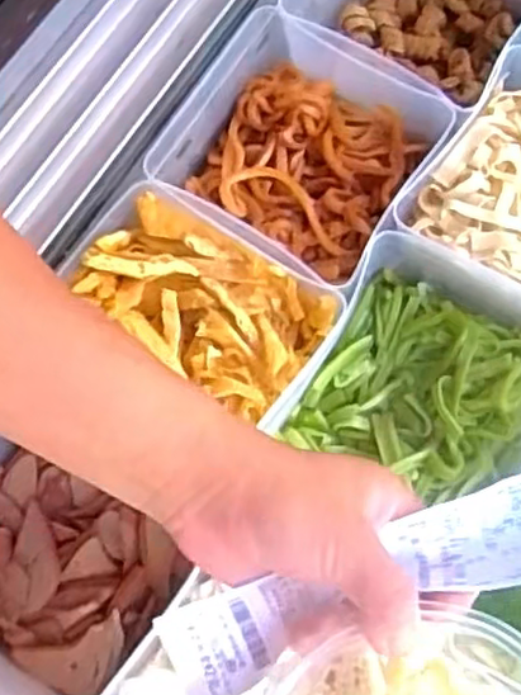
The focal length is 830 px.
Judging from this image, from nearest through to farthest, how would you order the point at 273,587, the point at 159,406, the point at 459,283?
1. the point at 159,406
2. the point at 273,587
3. the point at 459,283

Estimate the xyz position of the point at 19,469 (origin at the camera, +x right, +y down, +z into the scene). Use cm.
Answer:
(-17.9, 9.0, 66.2)

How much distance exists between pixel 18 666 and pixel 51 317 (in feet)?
1.257

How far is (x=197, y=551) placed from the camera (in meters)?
0.411

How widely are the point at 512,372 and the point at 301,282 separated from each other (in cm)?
17.3

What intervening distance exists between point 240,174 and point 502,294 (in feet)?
0.718

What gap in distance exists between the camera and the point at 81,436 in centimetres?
37.0

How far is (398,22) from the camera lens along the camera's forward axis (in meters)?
0.662

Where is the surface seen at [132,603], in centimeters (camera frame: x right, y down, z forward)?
(-9.6, 19.4, 67.2)

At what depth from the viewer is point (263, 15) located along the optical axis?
2.061ft

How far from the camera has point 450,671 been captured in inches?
17.27

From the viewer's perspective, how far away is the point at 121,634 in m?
0.669

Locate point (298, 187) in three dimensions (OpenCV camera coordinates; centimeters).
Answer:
(3.0, -12.5, 63.6)

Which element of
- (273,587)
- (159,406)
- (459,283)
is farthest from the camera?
(459,283)

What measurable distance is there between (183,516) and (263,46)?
1.338ft

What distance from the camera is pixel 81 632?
667 millimetres

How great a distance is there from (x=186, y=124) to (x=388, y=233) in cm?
18.1

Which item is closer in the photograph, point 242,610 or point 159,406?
point 159,406

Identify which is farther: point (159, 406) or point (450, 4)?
point (450, 4)

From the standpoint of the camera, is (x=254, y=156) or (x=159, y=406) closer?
(x=159, y=406)

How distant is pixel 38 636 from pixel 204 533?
0.321 metres

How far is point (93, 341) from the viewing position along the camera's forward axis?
36.9 cm

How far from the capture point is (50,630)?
66.1 cm
